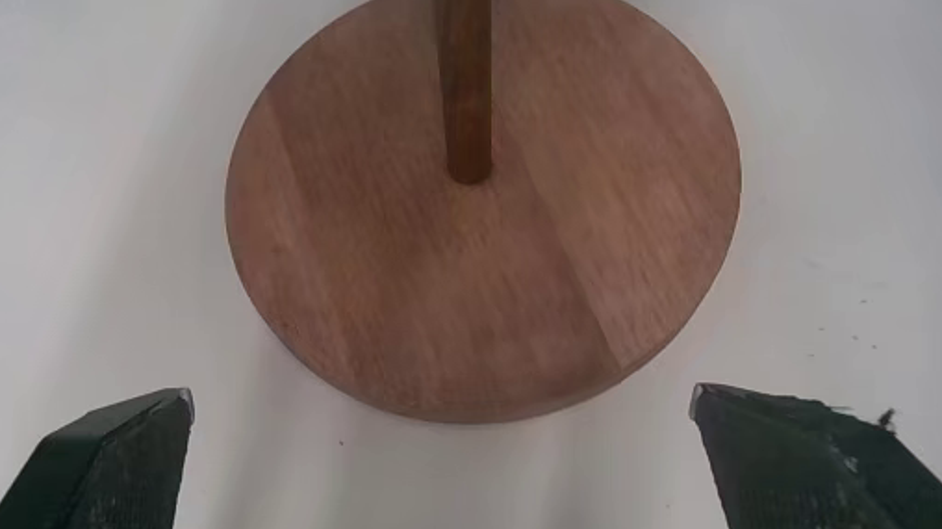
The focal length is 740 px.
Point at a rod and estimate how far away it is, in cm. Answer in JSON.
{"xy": [458, 26], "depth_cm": 14.7}
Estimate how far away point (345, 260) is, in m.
0.198
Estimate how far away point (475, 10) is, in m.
0.143
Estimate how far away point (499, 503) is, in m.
0.180
